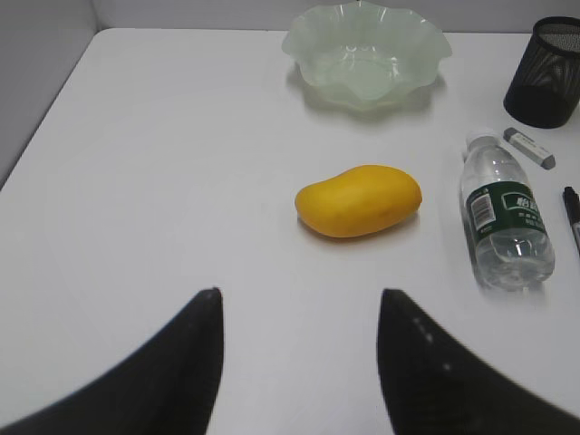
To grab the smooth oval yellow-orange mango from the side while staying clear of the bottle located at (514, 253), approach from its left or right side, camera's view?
left
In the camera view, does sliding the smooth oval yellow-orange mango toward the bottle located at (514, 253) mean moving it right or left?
right
